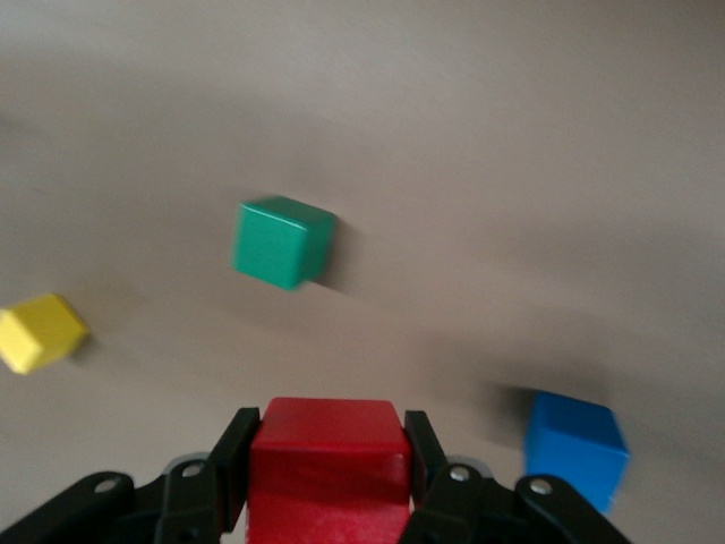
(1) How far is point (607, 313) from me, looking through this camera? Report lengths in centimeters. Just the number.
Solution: 28
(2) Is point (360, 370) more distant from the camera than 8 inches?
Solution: yes
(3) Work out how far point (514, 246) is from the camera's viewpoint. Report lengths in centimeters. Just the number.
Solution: 29
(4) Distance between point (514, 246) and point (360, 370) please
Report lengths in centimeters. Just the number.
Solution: 15
